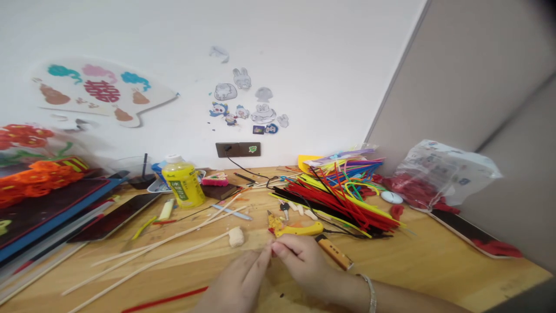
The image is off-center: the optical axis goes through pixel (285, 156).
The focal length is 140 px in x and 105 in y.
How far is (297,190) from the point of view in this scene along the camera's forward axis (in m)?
0.462

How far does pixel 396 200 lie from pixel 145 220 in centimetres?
70.9

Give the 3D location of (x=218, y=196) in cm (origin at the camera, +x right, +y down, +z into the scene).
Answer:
(-20.1, 16.0, 41.4)

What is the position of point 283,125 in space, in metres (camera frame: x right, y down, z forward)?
(-0.012, -0.163, 0.555)

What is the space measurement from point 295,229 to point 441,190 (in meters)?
0.383

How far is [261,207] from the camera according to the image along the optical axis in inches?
16.04

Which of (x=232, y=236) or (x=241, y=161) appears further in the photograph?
(x=241, y=161)

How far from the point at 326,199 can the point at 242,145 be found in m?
0.401

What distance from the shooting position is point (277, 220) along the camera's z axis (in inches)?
13.28

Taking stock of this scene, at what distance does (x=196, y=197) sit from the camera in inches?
15.05

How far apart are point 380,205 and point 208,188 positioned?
0.553 meters

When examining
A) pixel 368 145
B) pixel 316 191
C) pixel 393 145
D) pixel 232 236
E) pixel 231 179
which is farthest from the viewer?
pixel 368 145

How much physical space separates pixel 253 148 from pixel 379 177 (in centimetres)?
55.6

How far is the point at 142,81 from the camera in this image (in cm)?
38.1

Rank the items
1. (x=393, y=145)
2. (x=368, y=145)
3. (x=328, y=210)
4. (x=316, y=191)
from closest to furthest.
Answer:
(x=328, y=210), (x=316, y=191), (x=393, y=145), (x=368, y=145)

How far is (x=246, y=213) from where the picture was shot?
381 millimetres

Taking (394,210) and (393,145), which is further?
(393,145)

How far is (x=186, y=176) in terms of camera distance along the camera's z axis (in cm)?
33.4

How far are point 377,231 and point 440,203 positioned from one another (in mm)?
223

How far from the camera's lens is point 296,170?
0.624 meters

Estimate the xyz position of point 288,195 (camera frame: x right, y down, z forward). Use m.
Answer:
(0.009, 0.169, 0.449)

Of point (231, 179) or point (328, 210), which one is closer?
point (328, 210)

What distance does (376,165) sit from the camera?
1.944ft
